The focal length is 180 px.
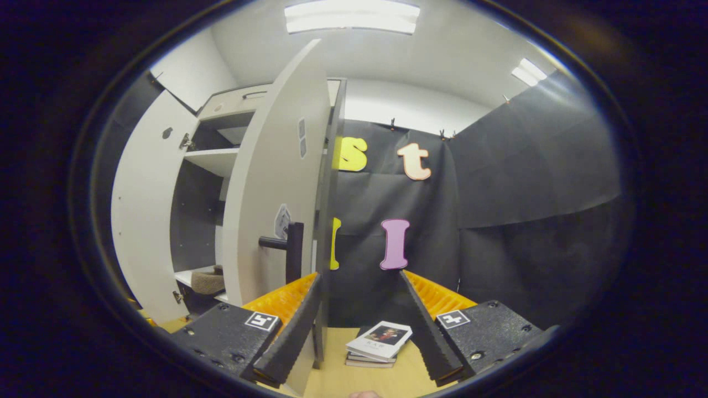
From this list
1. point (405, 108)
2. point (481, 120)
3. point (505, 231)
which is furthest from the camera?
point (405, 108)

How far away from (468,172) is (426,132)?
426mm

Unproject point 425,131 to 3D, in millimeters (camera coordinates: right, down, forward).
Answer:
(466, -541, 1027)

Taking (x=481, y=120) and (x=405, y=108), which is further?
(x=405, y=108)

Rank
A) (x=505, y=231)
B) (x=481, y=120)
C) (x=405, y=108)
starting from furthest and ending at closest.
1. (x=405, y=108)
2. (x=481, y=120)
3. (x=505, y=231)

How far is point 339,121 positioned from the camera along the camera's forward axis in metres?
0.41

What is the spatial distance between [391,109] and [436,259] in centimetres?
112.7

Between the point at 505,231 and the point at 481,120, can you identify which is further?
the point at 481,120

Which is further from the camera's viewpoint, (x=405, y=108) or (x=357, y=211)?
(x=405, y=108)

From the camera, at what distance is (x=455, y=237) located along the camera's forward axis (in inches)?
33.54

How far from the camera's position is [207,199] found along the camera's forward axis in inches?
20.04

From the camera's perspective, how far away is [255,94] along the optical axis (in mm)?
387

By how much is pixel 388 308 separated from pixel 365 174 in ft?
2.75

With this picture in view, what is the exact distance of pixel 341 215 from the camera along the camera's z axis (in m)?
0.85

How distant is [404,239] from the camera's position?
2.810 feet

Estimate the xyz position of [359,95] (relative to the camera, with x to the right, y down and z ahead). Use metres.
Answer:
(0.034, -0.904, 1.087)

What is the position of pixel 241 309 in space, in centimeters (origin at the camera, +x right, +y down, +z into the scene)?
(-6.4, 6.8, 6.6)

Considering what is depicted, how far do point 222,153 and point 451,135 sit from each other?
1294mm

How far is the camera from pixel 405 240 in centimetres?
85.7

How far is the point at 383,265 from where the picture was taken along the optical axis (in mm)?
823

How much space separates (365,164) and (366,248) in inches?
19.34

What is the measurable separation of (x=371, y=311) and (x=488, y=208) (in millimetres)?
859

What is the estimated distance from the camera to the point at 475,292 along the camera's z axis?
680mm
